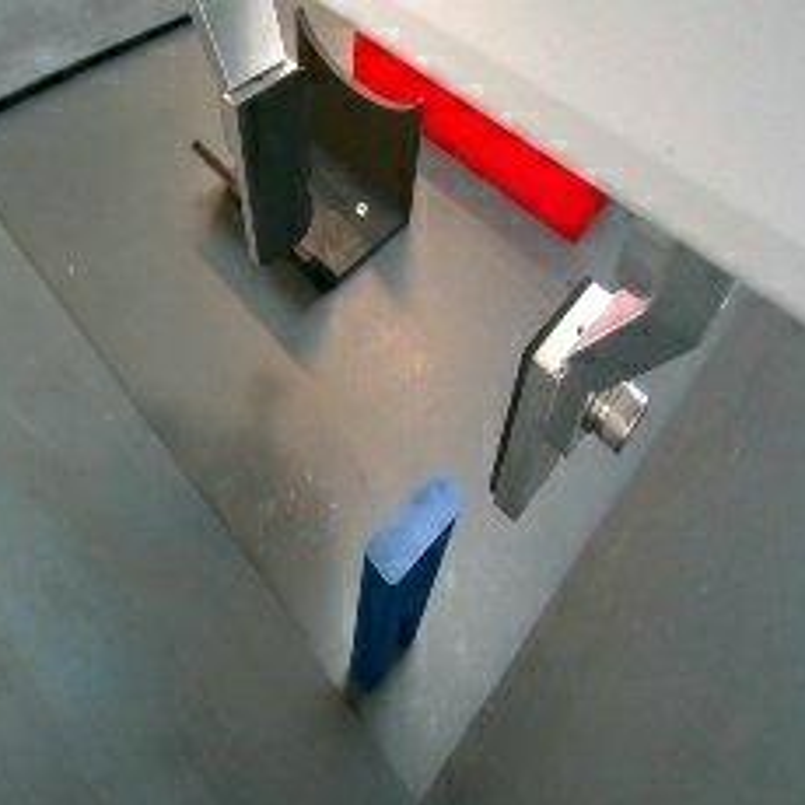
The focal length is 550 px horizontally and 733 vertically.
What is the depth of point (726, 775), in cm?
17.7
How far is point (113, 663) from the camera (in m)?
0.19
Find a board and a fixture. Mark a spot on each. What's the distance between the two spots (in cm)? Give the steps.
Board: at (484, 145), depth ≈ 43.0 cm
Fixture: at (330, 187), depth ≈ 41.6 cm
Difference across the image ≈ 12.5 cm
Depth difference = 43.0 − 41.6 = 1.4 cm
Straight-line distance = √(difference across the image² + depth difference²) = √(12.5² + 1.4²) = 12.6 cm
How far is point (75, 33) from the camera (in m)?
0.47
